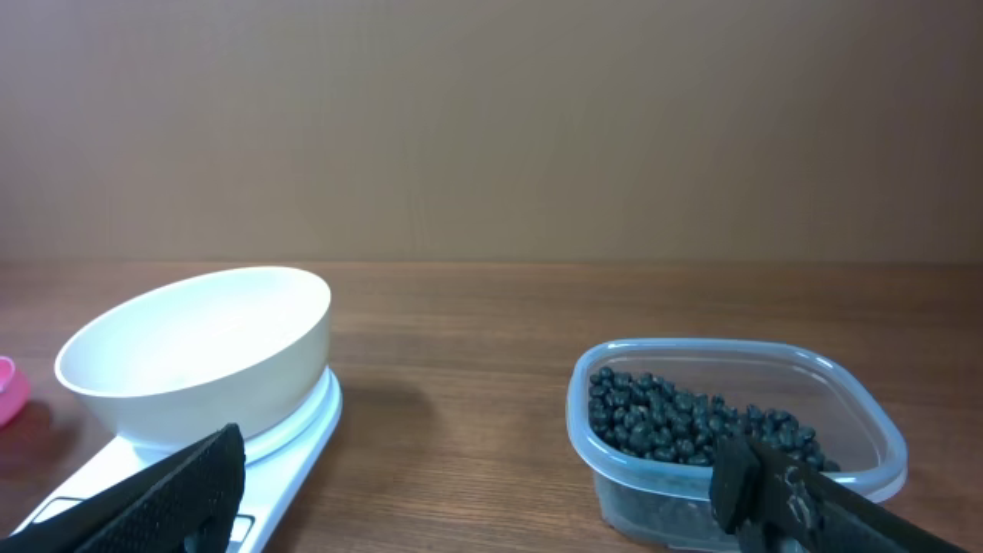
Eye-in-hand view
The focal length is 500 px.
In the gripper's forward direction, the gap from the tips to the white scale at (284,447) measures 177 mm.
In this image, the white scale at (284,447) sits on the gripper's left.
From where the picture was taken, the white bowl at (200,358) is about 390 mm away.
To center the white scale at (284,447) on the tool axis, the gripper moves 134 mm left and 167 mm down.
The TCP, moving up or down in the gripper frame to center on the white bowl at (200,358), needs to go 150 mm down.
